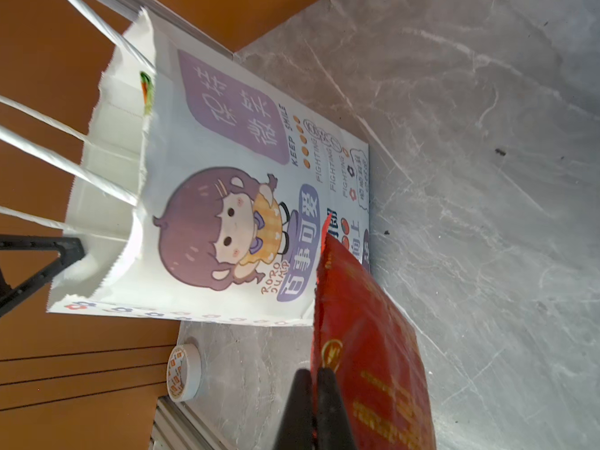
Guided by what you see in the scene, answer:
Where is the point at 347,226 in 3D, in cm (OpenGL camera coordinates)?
(4.7, 0.0, -29.9)

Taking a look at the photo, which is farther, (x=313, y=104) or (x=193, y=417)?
(x=193, y=417)

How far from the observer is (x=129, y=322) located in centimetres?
63.4

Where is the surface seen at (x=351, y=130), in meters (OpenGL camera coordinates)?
(0.071, 0.123, -0.410)

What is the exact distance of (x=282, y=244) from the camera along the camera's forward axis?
0.232 metres

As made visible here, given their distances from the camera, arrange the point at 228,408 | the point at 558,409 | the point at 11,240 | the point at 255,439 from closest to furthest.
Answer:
the point at 558,409, the point at 11,240, the point at 255,439, the point at 228,408

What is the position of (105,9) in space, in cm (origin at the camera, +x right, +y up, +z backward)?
(-36.4, 38.1, -57.0)

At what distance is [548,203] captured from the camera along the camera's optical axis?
0.786 feet

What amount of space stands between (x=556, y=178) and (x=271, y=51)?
0.536 metres

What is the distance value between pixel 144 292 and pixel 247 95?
0.153m

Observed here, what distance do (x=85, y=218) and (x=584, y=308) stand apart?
406 millimetres

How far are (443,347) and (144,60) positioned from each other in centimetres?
32.1

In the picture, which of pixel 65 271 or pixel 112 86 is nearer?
pixel 65 271

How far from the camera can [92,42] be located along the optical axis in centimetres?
56.2

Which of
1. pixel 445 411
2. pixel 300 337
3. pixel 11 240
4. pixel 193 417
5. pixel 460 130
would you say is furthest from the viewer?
pixel 193 417

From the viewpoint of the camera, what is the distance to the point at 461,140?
0.299 meters

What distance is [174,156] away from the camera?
0.172 meters

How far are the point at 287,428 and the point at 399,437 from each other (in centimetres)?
5.6

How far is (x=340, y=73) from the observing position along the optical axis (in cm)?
44.4

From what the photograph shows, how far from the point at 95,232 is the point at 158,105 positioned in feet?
0.514

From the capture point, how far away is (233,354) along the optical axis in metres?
0.517

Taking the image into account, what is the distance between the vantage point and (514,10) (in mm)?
281

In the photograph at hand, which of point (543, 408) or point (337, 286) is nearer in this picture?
point (337, 286)
